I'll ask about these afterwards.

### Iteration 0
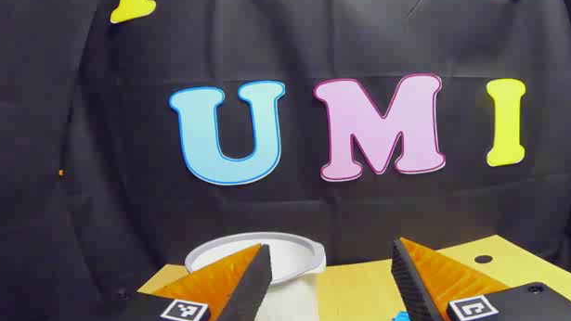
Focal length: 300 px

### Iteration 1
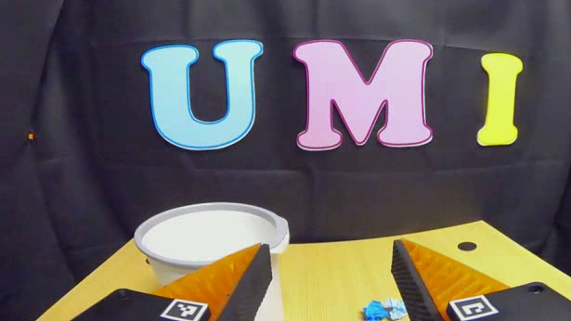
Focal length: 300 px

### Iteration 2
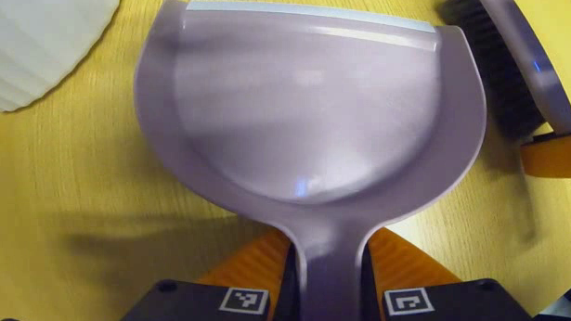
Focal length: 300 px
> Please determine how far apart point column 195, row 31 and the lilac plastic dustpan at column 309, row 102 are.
My estimate is 91 millimetres.
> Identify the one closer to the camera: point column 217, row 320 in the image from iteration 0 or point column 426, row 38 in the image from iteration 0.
Point column 217, row 320 in the image from iteration 0 is closer.
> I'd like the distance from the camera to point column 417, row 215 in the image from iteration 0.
718 millimetres from the camera.
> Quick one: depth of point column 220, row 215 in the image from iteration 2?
Depth: 180 millimetres.
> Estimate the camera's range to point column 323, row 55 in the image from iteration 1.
It's 606 millimetres away.
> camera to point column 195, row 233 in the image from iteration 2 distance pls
179 millimetres, roughly.
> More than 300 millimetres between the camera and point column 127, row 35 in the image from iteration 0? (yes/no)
Yes
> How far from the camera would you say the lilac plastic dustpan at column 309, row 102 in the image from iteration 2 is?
172 millimetres.
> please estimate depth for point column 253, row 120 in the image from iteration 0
The camera is 728 millimetres from point column 253, row 120 in the image from iteration 0.
